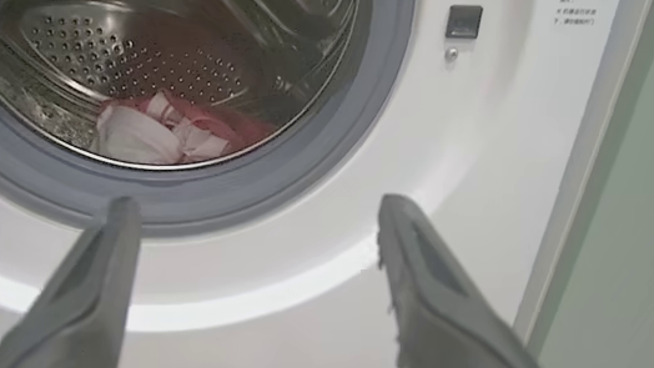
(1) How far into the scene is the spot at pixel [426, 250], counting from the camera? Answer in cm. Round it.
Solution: 9 cm.
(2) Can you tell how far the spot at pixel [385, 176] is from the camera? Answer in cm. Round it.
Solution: About 46 cm from the camera.
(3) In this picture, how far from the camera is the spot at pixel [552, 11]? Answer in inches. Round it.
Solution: Close to 15 in.
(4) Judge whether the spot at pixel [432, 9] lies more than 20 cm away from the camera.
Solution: yep
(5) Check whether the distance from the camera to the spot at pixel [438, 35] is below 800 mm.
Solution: yep
